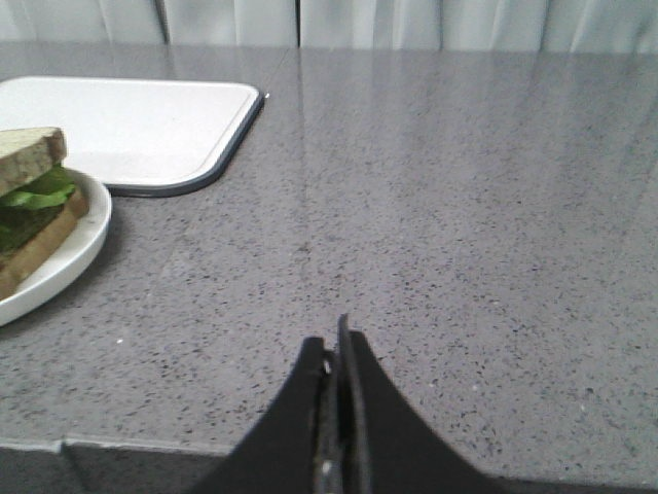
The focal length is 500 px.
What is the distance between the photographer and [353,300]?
0.945ft

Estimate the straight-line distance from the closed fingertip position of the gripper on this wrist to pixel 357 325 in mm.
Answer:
156

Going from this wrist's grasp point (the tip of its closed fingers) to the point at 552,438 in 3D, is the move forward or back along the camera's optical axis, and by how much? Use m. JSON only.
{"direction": "forward", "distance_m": 0.099}

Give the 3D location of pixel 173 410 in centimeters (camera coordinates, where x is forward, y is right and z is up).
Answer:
(22.8, -6.8, -7.8)

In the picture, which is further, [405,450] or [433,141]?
[433,141]

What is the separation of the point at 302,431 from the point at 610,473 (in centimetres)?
18.5

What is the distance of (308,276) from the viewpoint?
1.004 feet

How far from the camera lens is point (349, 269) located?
312mm

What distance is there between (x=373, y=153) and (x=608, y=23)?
1.491 feet

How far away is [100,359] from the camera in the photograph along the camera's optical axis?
0.253m

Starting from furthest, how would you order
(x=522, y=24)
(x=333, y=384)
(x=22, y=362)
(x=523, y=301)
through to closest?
1. (x=522, y=24)
2. (x=523, y=301)
3. (x=22, y=362)
4. (x=333, y=384)

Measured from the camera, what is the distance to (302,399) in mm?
85

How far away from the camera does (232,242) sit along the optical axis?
0.336 meters

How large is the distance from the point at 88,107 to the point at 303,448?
1.749 ft

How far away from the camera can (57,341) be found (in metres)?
0.263

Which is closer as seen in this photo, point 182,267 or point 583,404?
point 583,404

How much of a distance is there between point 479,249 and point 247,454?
11.07 inches

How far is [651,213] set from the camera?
363 mm

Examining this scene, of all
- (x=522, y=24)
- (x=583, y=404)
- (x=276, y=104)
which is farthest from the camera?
(x=522, y=24)

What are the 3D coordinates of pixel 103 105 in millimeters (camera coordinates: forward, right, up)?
(525, -229, 133)

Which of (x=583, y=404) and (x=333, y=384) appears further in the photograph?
(x=583, y=404)

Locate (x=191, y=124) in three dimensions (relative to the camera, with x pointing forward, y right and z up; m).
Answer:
(0.486, -0.128, 0.106)

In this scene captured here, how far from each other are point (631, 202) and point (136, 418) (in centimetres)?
35.9

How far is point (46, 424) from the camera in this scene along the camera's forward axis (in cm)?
22.3

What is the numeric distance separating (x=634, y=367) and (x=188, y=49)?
2.190 feet

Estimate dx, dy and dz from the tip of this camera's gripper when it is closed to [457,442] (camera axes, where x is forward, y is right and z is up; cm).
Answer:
(9.8, 5.2, -5.5)

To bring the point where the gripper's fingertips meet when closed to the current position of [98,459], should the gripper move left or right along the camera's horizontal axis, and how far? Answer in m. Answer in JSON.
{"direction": "left", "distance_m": 0.100}
